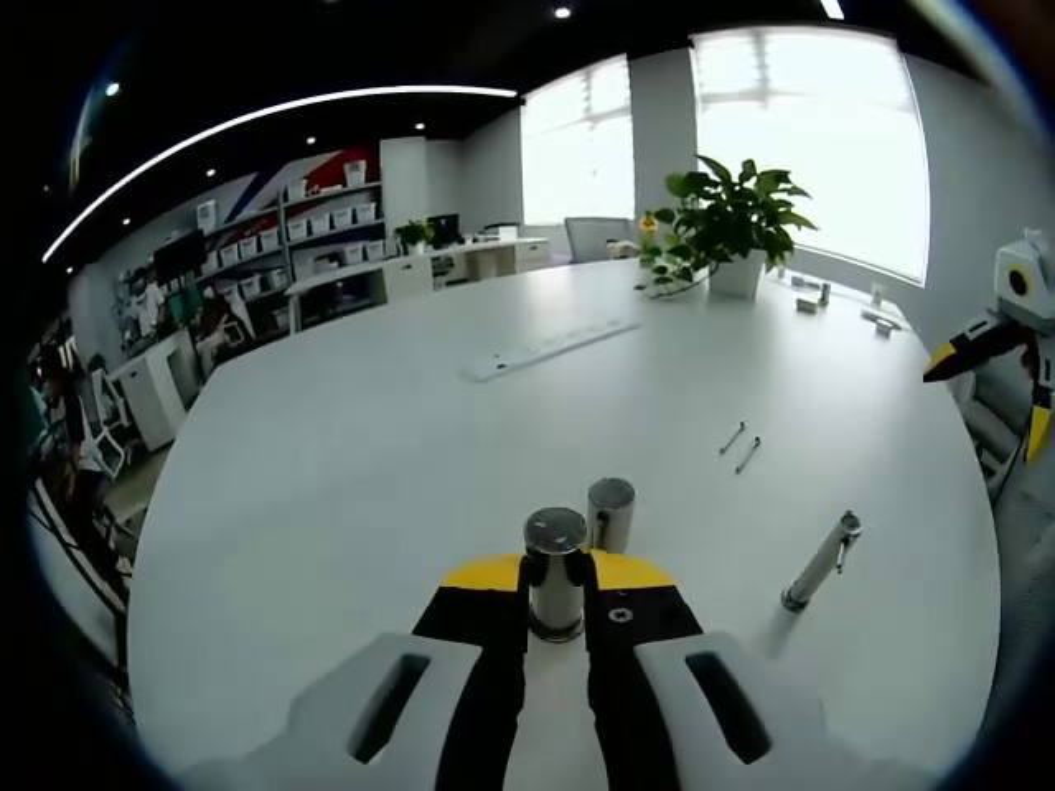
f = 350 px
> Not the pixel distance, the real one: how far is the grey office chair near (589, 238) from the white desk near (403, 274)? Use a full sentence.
The grey office chair near (589, 238) and the white desk near (403, 274) are 164 cm apart.
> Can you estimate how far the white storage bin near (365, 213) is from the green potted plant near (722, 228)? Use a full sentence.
As the crow flies, the green potted plant near (722, 228) to the white storage bin near (365, 213) is 493 cm.
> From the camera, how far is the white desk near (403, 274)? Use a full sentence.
The distance from the camera to the white desk near (403, 274) is 246 cm.
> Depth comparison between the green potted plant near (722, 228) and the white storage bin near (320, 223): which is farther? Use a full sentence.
Comparing the green potted plant near (722, 228) with the white storage bin near (320, 223), the object at greater depth is the white storage bin.
